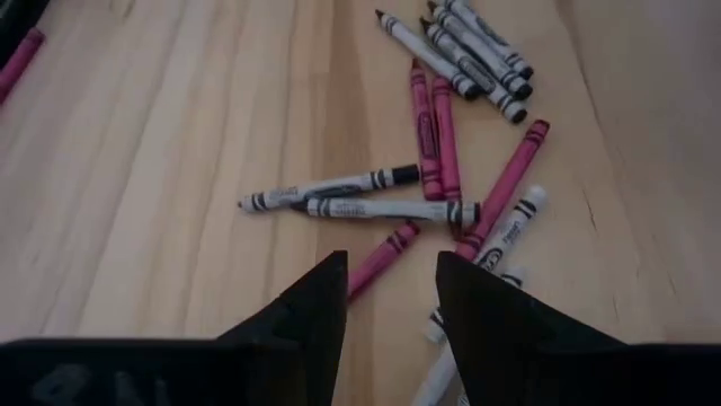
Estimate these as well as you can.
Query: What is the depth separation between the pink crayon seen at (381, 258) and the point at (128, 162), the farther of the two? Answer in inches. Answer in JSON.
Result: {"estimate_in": 2.2}
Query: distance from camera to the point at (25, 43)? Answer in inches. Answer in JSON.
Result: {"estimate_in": 10.8}
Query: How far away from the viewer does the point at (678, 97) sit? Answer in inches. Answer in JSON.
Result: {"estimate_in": 7.0}
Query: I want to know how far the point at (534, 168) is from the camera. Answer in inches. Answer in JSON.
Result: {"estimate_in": 6.8}
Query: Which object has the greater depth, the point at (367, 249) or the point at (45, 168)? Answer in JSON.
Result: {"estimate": "point at (45, 168)"}
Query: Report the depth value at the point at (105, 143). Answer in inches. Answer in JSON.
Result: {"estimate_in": 8.9}
